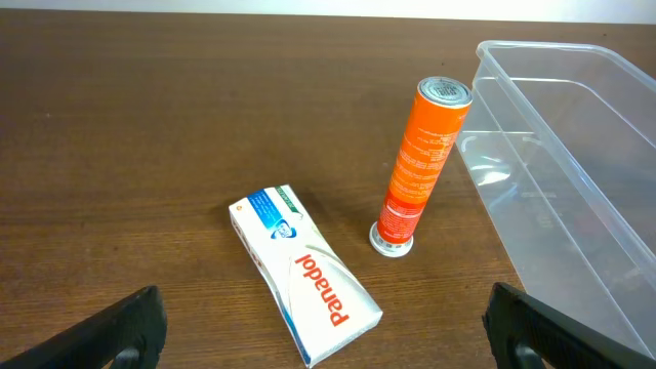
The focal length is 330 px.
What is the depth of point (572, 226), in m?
0.208
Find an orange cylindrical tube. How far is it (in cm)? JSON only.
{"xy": [443, 96], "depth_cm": 16.1}
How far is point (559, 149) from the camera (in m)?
0.213
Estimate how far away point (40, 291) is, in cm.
22.0
